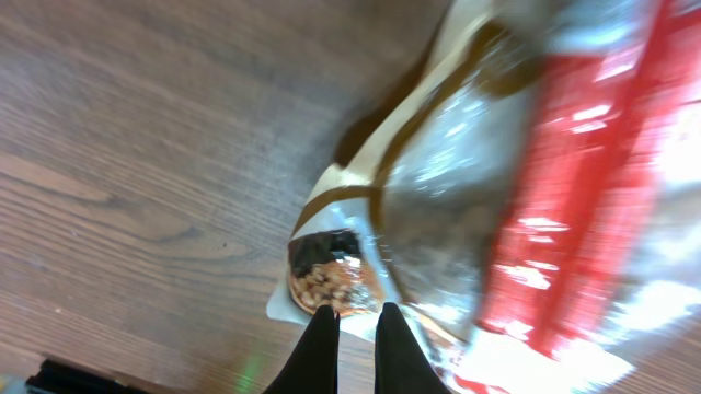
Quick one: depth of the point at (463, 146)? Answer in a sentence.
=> The distance between the camera and the point at (463, 146) comes out to 10.8 cm.
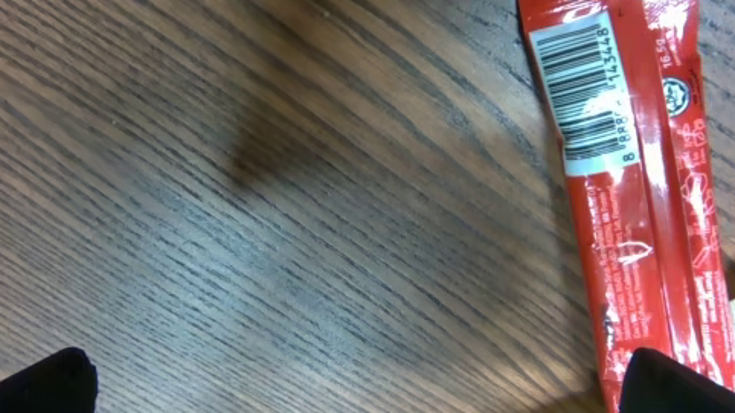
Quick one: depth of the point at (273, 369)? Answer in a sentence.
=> The distance between the camera and the point at (273, 369) comes out to 14.8 cm.
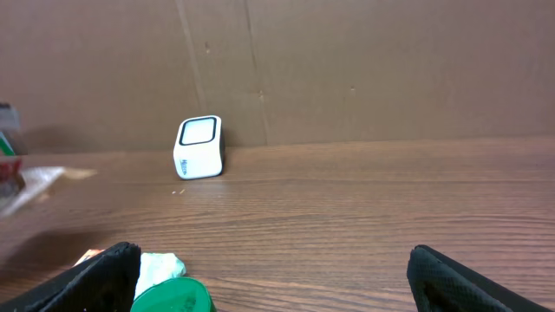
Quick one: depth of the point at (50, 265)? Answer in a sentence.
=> The distance between the camera and the point at (50, 265) comes out to 37.7 cm.
